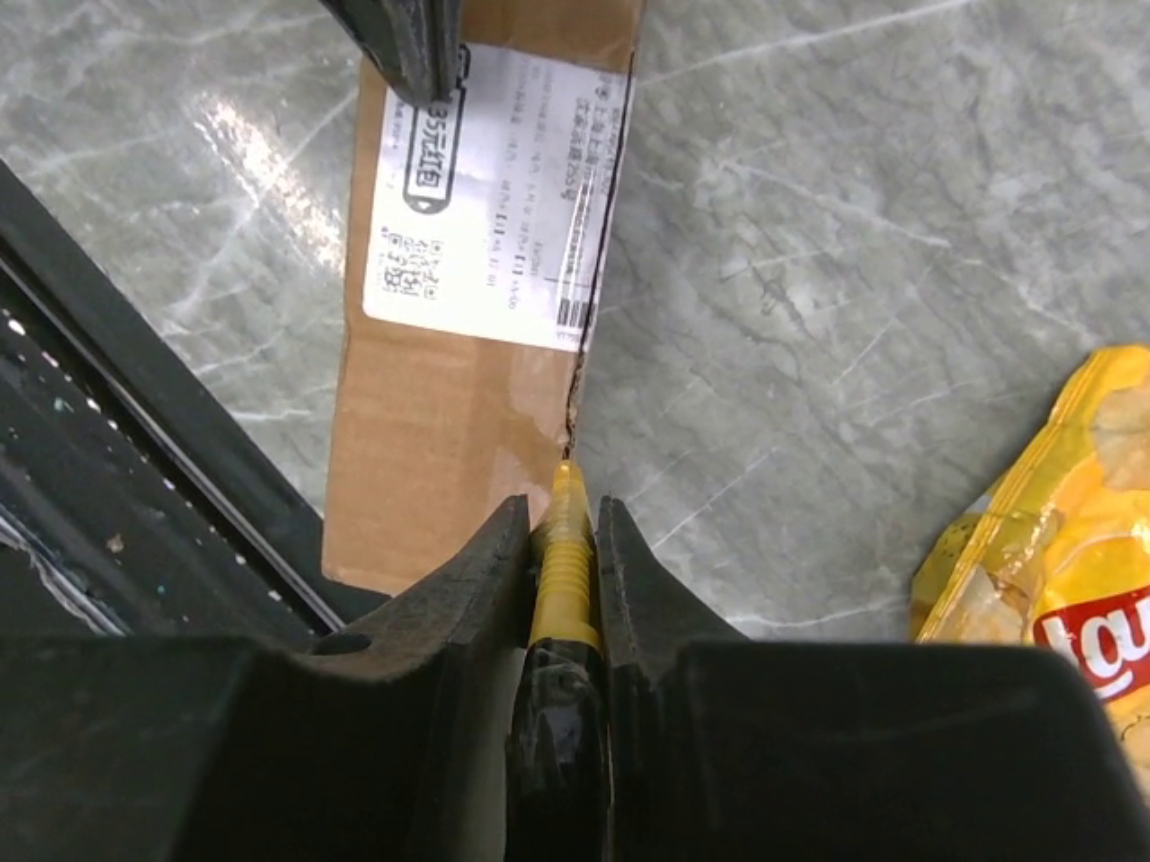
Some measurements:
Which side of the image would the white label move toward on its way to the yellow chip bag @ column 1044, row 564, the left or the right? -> right
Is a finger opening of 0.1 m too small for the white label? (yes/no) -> no
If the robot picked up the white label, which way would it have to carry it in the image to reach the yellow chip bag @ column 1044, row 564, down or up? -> down
